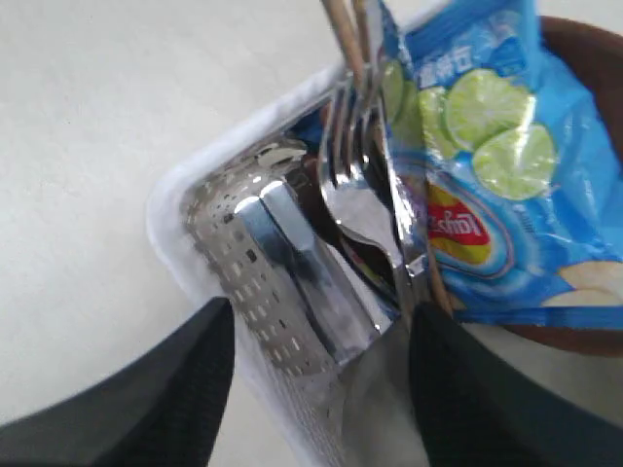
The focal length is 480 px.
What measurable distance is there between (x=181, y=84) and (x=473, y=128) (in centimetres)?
13.7

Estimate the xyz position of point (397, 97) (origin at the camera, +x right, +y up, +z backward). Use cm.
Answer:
(2.7, 3.6, -15.1)

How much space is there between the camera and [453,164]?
0.158 m

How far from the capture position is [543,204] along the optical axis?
0.151 meters

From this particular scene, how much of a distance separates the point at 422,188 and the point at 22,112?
0.557 feet

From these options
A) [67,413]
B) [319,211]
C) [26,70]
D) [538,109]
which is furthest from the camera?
[26,70]

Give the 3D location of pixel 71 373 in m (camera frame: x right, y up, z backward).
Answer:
(-0.106, -0.071, -0.216)

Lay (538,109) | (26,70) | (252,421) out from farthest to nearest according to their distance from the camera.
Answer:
(252,421) → (26,70) → (538,109)

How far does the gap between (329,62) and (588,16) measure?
166mm

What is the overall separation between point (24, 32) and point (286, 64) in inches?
4.47

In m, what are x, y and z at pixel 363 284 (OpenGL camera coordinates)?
(0.021, -0.027, -0.186)

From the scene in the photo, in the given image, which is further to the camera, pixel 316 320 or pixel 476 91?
pixel 316 320

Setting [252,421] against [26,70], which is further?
[252,421]

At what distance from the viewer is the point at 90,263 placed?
21.6 cm

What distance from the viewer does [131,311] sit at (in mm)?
221

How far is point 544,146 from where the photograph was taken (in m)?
0.144

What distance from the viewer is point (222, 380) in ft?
0.348

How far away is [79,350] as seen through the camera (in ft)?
0.708

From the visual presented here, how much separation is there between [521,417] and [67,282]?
20.0 centimetres

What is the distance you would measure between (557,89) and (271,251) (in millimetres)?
105

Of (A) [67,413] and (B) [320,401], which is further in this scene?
(B) [320,401]

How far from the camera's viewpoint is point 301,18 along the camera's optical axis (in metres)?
0.237

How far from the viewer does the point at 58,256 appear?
212mm
